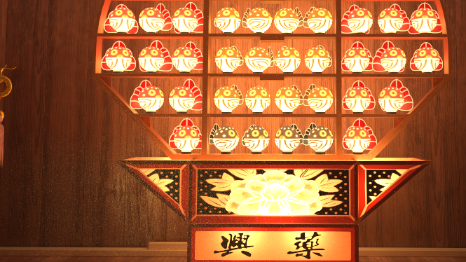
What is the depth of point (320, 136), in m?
3.331
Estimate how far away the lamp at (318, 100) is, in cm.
342.0
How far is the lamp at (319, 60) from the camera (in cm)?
343.9
